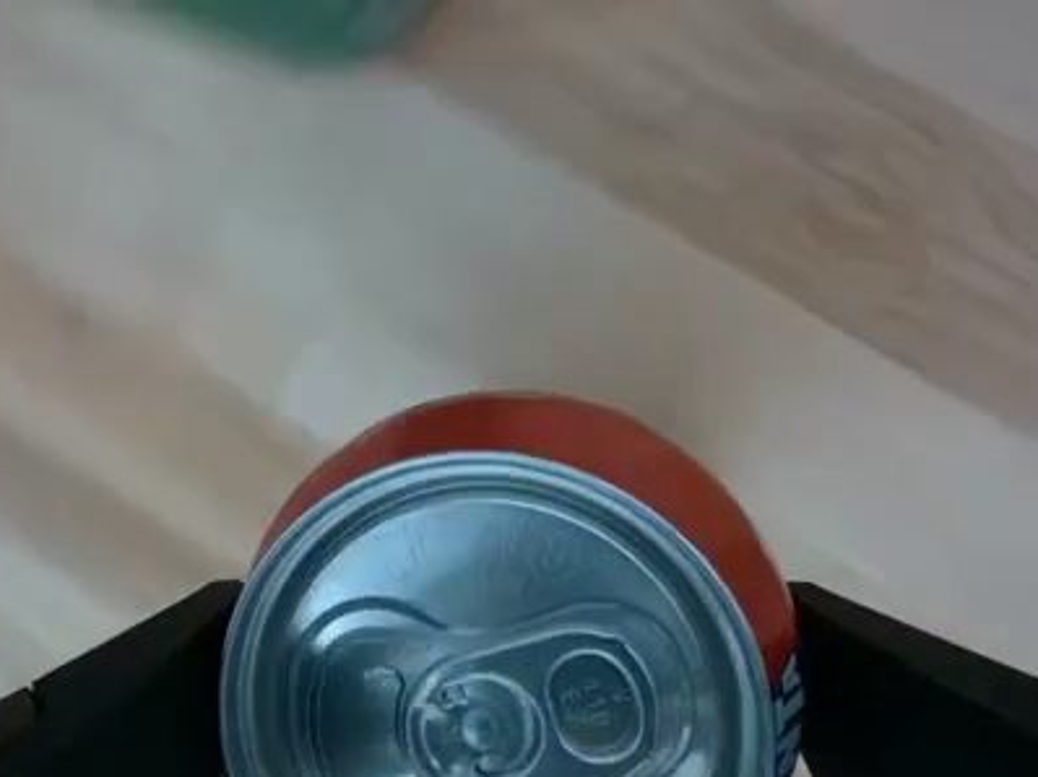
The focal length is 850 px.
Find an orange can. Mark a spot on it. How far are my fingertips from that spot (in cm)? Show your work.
Where the fingertips would meet: pixel (513, 624), depth: about 11.0 cm
Orange can: pixel (511, 682), depth: about 8.4 cm
Ahead = object depth - fingertip depth = 8.4 - 11.0 = -2.6 cm
Right of the fingertips: about -0.3 cm
Down from the fingertips: about 0.1 cm
Distance = sqrt(ahead^2 + right^2 + down^2) = sqrt((-2.6)^2 + (-0.3)^2 + 0.1^2) = 2.6 cm
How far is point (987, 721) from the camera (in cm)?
6.9
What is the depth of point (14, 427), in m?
0.238
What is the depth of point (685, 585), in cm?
8.0
